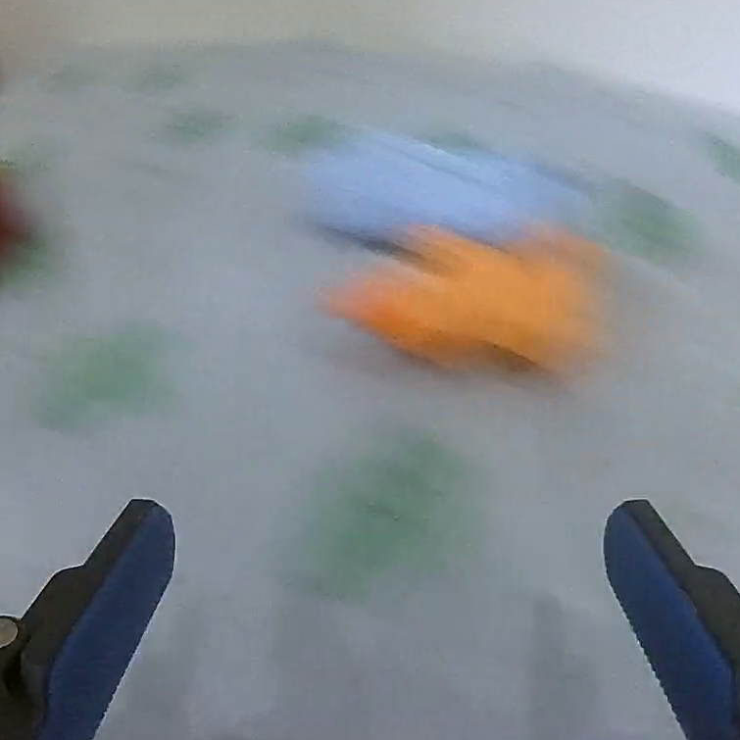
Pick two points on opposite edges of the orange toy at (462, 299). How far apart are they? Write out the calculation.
True size ≈ 4.6 cm
Edge pixels: (461, 366), (464, 239)
Size in the image = √((464 − 461)² + (366 − 239)²) = 127 px
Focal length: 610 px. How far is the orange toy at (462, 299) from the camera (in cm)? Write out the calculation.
Distance = focal length × true size / size in the image = 610 × 4.6 / 127 = 22.1 cm
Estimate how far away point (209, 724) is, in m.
0.129
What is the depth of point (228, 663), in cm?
14.2
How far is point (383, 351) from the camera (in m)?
0.225
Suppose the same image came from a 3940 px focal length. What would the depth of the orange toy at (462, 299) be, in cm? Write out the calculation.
Distance = focal length × true size / size in the image = 3940 × 4.6 / 127 = 142.7 cm
